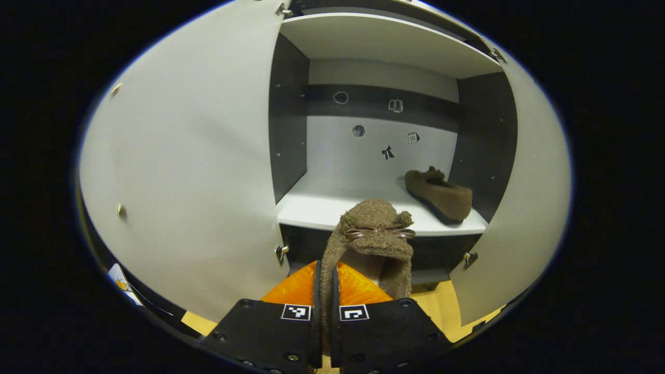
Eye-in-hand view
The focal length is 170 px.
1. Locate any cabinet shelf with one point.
(x=311, y=210)
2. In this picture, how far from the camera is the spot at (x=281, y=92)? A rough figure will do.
11 in
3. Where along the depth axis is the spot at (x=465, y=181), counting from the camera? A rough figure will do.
15 in
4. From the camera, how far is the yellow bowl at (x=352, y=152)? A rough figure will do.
I can't find the yellow bowl in this picture.
